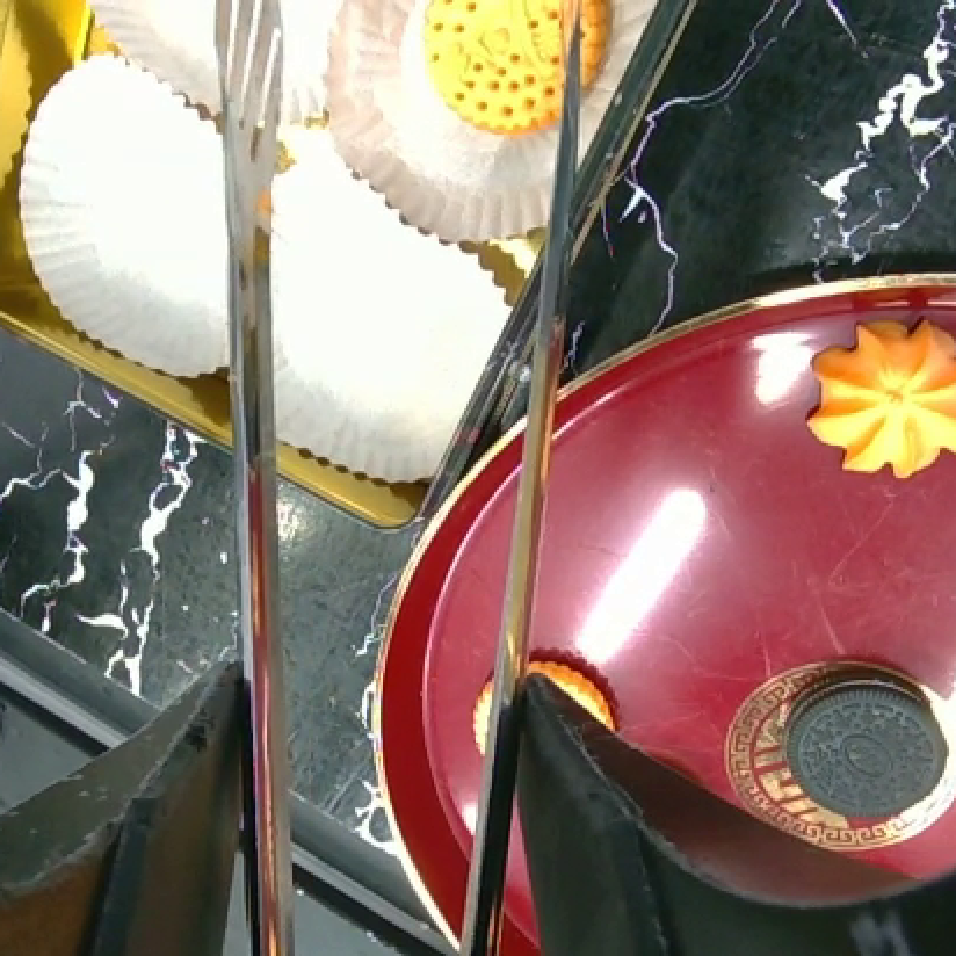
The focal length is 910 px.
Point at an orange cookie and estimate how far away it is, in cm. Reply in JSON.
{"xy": [901, 393], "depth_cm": 23.9}
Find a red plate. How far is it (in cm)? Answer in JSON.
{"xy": [715, 551], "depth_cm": 28.1}
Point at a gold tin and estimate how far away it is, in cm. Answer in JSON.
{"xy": [29, 40], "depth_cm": 25.9}
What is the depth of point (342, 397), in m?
0.29
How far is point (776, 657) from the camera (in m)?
0.29
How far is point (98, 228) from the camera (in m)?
0.30
